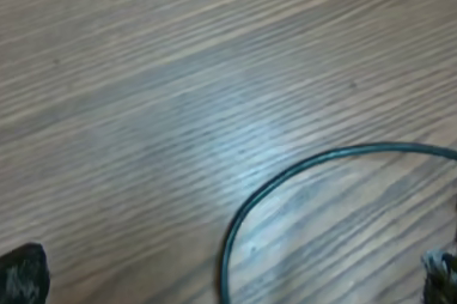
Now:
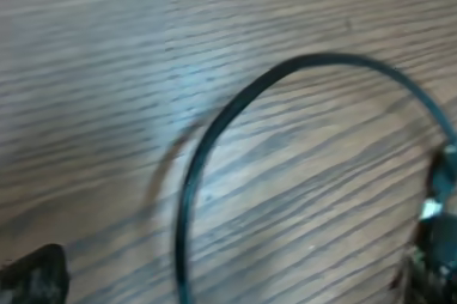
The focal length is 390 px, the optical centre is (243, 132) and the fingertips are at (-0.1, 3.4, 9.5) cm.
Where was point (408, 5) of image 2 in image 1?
[406, 58]
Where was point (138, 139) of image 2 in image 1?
[192, 207]
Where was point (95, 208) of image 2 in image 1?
[165, 267]
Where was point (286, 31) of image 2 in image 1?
[300, 101]
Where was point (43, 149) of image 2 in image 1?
[124, 223]
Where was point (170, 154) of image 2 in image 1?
[219, 216]
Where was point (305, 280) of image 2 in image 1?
out of view
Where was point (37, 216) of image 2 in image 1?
[123, 277]
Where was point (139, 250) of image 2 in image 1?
[203, 298]
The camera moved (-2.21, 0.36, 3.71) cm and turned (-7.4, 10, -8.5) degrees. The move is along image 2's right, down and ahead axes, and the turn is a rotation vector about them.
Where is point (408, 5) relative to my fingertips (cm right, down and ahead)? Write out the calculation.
In image 1: (406, 58)
Lens distortion: small
With the camera's turn undone = (406, 58) rotated by (7.4, -10, 8.5) degrees = (347, 30)
Shift in x = 347 − 408 = -61 px
Pixels from centre = 347 − 243 = 104 px
Depth = (focal length × move right − pixels from centre × move ahead) ÷ shift = (390 × (-2.21) − 104 × 3.71) ÷ (-61) = (-861.9 − 385.84) ÷ (-61) = -1247.74 ÷ (-61) = 20.5 cm
Right of the camera = (x − centre x) × depth ÷ focal length = (408 − 243) × 20.5 ÷ 390 = 8.7 cm
Down from the camera = (y − centre y) × depth ÷ focal length = (5 − 132) × 20.5 ÷ 390 = -6.7 cm
Offset = (right, down, depth) − fingertips = (8.7, -6.7, 20.5) − (-0.1, 3.4, 9.5) = (8.8, -10.1, 11.0) cm
Is that point where the fingertips would close? no
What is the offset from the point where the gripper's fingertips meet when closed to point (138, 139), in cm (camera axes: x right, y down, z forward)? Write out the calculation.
In image 1: (192, 207)
Lens distortion: small
With the camera's turn undone = (192, 207) rotated by (7.4, -10, 8.5) degrees = (115, 144)
Shift in x = 115 − 138 = -23 px
Pixels from centre = 115 − 243 = -128 px
Depth = (focal length × move right − pixels from centre × move ahead) ÷ shift = (390 × (-2.21) − (-128) × 3.71) ÷ (-23) = (-861.9 − (-474.88)) ÷ (-23) = -387.02 ÷ (-23) = 16.8 cm
Right of the camera = (x − centre x) × depth ÷ focal length = (138 − 243) × 16.8 ÷ 390 = -4.5 cm
Down from the camera = (y − centre y) × depth ÷ focal length = (139 − 132) × 16.8 ÷ 390 = 0.3 cm
Offset = (right, down, depth) − fingertips = (-4.5, 0.3, 16.8) − (-0.1, 3.4, 9.5) = (-4.4, -3.1, 7.3) cm
Is that point where the fingertips would close? no
